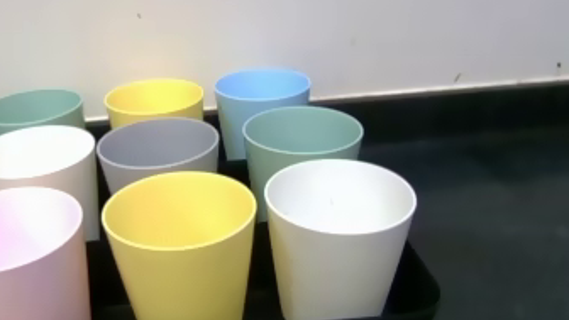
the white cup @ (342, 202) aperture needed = 6.3 cm.
